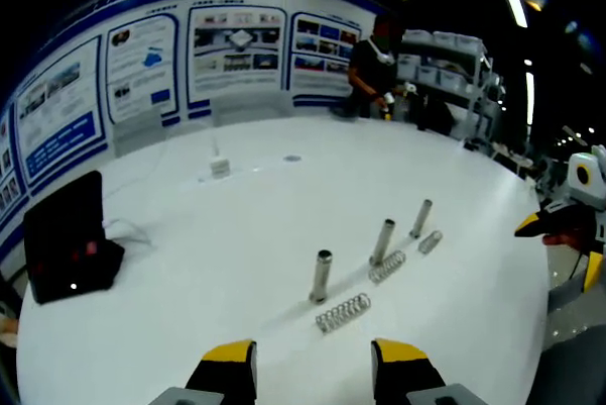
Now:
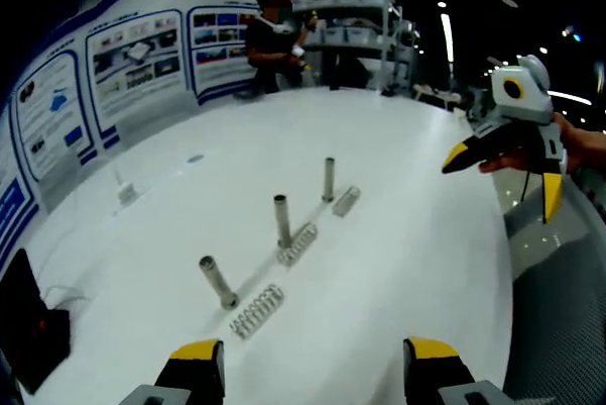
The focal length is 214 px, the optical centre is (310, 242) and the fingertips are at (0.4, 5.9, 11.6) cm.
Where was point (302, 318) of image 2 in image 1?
[379, 329]
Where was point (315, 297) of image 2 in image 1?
[393, 314]
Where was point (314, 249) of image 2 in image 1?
[398, 275]
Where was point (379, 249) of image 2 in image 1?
[449, 290]
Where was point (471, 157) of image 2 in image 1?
[539, 227]
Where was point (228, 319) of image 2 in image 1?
[314, 312]
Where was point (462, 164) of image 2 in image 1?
[530, 232]
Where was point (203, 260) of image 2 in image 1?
[321, 252]
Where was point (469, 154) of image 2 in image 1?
[538, 224]
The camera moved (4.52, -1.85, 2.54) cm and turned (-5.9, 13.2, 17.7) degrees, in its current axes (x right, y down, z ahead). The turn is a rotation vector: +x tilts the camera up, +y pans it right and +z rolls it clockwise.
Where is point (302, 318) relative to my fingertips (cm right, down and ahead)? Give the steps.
In image 1: (379, 329)
Lens distortion: too large to triangulate
Estimated depth: about 16.6 cm
Right of the camera: about -0.6 cm
Down from the camera: about 6.1 cm
Offset = (right, down, depth) - fingertips = (-0.6, 6.1, 16.6) - (0.4, 5.9, 11.6) = (-1.0, 0.2, 5.0) cm
Between the fingers? no
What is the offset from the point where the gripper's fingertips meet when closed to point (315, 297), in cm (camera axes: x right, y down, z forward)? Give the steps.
In image 1: (393, 314)
Lens distortion: too large to triangulate
Estimated depth: about 17.9 cm
Right of the camera = (x - centre x) * depth / focal length = (315 - 310) * 17.9 / 214 = 0.4 cm
Down from the camera = (y - centre y) * depth / focal length = (297 - 242) * 17.9 / 214 = 4.6 cm
Offset = (right, down, depth) - fingertips = (0.4, 4.6, 17.9) - (0.4, 5.9, 11.6) = (0.0, -1.3, 6.3) cm
Between the fingers? no
